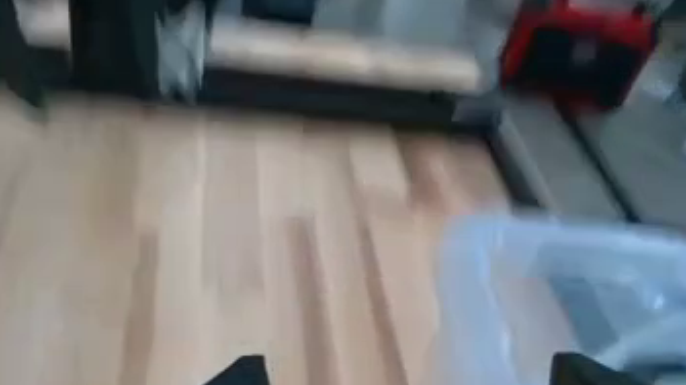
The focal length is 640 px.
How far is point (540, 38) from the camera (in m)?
2.362
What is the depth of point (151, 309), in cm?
40.3
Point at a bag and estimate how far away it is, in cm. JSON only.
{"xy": [577, 49], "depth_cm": 238.7}
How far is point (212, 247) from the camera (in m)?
0.453
